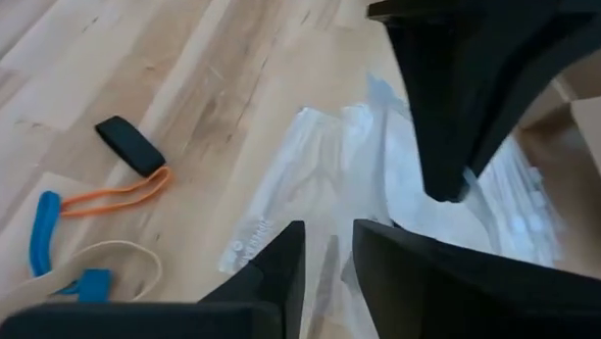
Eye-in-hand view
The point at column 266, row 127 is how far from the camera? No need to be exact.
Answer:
29 cm
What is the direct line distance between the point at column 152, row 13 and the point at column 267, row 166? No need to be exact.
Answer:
20 cm
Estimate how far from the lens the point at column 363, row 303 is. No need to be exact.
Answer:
24 cm
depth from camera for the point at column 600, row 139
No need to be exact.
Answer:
29 cm
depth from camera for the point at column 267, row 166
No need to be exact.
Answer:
28 cm
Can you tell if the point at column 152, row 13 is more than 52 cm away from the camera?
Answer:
nope
